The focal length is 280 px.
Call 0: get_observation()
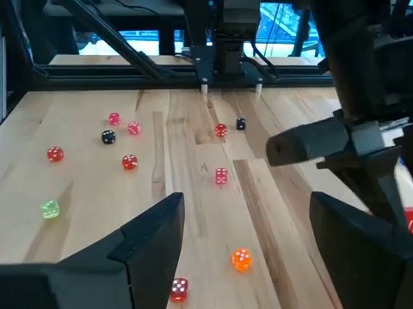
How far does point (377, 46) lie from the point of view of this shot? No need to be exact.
164 millimetres
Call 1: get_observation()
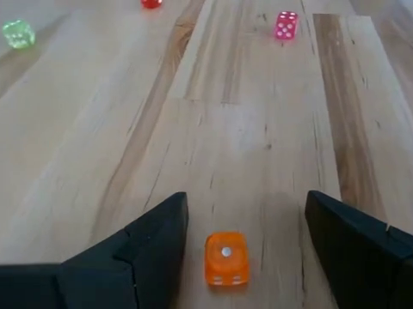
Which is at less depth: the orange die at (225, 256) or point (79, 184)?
the orange die at (225, 256)
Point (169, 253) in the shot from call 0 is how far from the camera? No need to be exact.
87 millimetres
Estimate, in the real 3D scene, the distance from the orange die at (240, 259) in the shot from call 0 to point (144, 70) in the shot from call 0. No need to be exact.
390 millimetres
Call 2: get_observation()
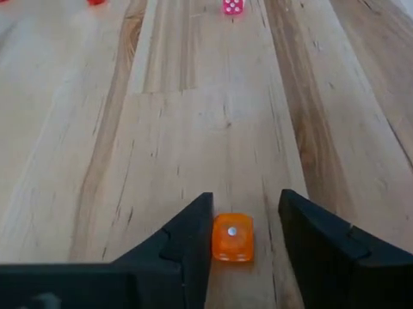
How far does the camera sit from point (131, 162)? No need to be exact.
137 millimetres
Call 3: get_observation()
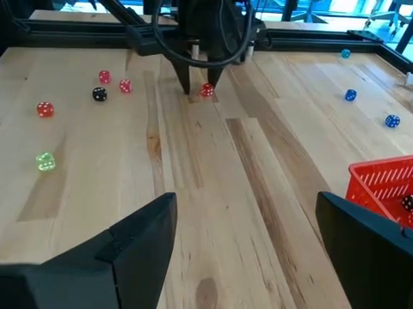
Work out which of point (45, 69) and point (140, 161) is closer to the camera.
point (140, 161)
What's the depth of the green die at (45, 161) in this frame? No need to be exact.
284 millimetres
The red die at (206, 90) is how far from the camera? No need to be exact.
408 millimetres
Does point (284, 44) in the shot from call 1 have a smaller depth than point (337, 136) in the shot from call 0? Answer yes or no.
no
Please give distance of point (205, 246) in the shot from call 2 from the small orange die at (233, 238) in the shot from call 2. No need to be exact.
15 millimetres
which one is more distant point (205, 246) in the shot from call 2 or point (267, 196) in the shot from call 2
point (267, 196) in the shot from call 2
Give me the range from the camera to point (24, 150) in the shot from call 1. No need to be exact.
139 millimetres
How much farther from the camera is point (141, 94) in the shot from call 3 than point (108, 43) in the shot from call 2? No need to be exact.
205 millimetres
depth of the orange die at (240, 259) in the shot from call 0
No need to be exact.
242 millimetres
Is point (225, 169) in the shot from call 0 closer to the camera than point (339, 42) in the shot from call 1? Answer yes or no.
no
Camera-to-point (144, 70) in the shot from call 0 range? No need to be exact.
511 millimetres
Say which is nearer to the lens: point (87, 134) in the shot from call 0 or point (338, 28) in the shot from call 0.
point (338, 28) in the shot from call 0
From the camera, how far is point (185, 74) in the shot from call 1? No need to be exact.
172 millimetres
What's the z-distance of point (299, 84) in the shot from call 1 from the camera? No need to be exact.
161 millimetres
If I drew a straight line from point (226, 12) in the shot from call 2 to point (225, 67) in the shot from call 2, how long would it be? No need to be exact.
55 millimetres
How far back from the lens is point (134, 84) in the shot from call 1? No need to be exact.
168 millimetres
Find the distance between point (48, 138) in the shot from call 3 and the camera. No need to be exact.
320 millimetres
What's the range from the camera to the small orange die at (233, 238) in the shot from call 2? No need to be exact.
96 millimetres
